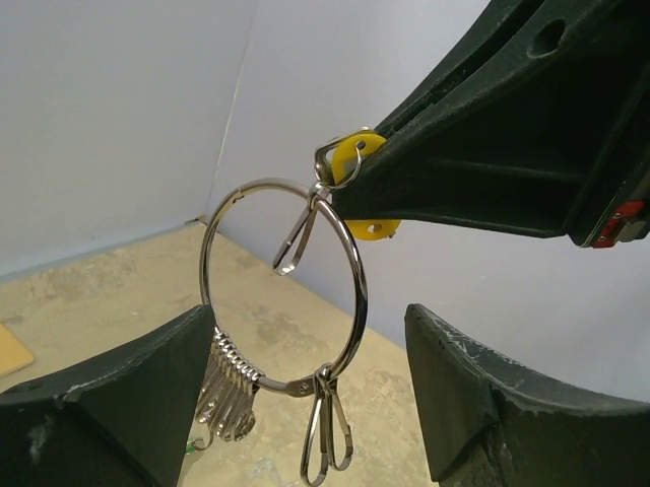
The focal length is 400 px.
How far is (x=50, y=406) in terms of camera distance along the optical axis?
0.06m

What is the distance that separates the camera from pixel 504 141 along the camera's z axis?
0.12m

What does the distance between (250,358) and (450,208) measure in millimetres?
484

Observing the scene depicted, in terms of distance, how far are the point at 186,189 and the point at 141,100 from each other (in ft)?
0.73

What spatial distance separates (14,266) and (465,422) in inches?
26.50

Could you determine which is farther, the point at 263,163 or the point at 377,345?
the point at 263,163

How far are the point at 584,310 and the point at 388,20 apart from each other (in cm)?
54.7

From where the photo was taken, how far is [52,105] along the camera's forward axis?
501mm

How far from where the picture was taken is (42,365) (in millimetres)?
442

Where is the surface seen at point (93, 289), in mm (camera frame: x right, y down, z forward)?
(-342, 62, 568)

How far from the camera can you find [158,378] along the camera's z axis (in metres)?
0.10

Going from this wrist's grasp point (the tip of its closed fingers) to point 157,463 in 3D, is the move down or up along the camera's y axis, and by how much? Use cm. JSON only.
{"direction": "down", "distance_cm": 2.9}

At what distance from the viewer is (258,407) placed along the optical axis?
497 millimetres

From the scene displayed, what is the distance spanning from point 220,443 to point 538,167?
17.41 inches

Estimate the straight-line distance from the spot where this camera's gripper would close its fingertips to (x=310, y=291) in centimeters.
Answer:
62.1

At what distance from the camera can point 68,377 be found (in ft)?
0.26

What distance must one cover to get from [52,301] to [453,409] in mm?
589

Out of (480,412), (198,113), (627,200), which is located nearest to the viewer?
(480,412)

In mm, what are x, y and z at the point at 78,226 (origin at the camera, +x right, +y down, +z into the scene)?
(-400, -32, 622)

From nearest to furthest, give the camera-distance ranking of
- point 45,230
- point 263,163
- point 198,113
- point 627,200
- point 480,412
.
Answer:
point 480,412 → point 627,200 → point 45,230 → point 198,113 → point 263,163

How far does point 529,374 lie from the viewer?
83 millimetres

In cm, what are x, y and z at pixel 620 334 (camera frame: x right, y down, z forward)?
(43.6, 13.2, 58.8)

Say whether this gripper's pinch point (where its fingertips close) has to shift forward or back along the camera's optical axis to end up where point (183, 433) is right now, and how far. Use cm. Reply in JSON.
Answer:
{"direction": "back", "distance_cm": 3.2}

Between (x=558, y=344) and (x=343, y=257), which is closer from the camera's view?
(x=558, y=344)

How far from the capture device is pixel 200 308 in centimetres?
13.5

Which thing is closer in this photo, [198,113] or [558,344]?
[558,344]

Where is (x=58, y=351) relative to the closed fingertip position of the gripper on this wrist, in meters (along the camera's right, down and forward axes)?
(-0.315, 0.100, 0.316)
